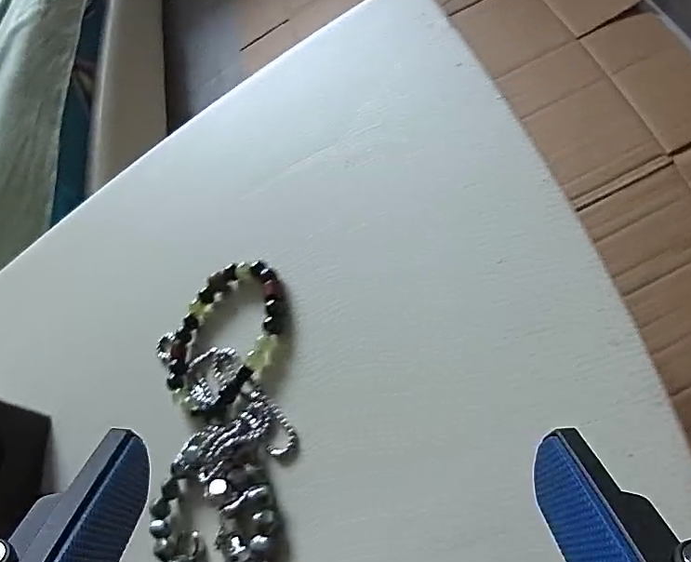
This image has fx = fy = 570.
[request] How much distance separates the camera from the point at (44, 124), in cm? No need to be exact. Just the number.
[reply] 65
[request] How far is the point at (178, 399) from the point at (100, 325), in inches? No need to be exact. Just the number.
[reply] 3
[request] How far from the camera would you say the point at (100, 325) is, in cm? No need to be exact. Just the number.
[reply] 29
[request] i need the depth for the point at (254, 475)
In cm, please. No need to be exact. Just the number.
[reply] 20
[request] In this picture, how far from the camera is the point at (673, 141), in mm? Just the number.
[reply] 608
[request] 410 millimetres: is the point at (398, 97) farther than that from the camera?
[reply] no
